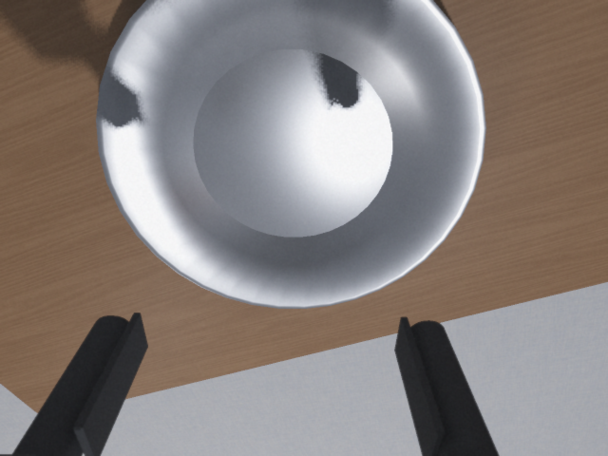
Centering the claw on the spot at (x=47, y=142) means moving it 0.129 m to the left and 0.026 m up.
The horizontal offset in the image from the tool tip to the plate at pixel (x=291, y=142) is 0.004 m to the right.
With respect to the gripper tips, the lateral displacement of the spot at (x=520, y=236) is 0.149 m to the right.
In the camera picture, the vertical way to aim at the spot at (x=9, y=163) is up.
To point straight at the plate at pixel (x=291, y=142), the robot's hand shifts in its camera picture up.
To line up with the spot at (x=9, y=163), the gripper must shift left.
